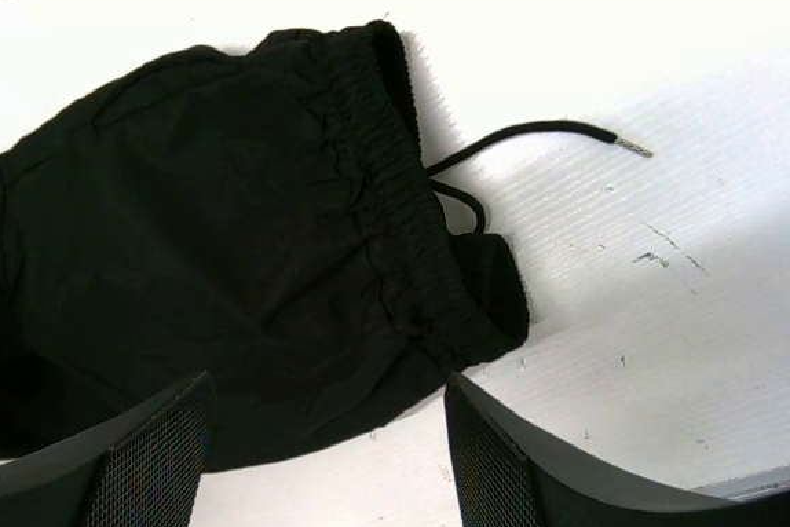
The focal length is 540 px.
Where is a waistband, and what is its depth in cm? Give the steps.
Position in the image: (384, 216)
Edge pixels: (333, 34), (485, 359)
Span in the image = √((485 − 333)² + (359 − 34)²) = 359 px
Physical span ≈ 16.9 cm
Depth = focal length × physical span / span in the image = 540 × 16.9 / 359 = 25.4 cm
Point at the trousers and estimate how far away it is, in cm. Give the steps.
Position in the image: (186, 257)
Edge pixels: (237, 56), (276, 462)
Span in the image = √((276 − 237)² + (462 − 56)²) = 408 px
Physical span ≈ 23.5 cm
Depth = focal length × physical span / span in the image = 540 × 23.5 / 408 = 31.1 cm
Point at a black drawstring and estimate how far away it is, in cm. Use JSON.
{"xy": [531, 127], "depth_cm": 25.7}
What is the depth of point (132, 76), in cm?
29.5
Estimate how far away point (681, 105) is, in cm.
23.1
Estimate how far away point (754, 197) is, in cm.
23.3
